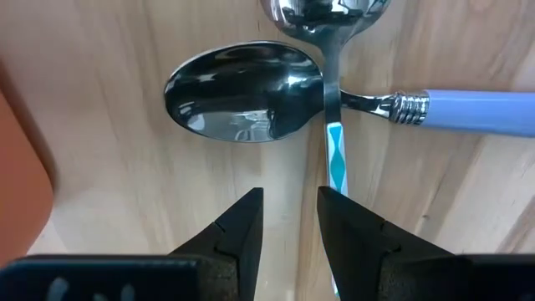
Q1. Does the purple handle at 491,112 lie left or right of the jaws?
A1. right

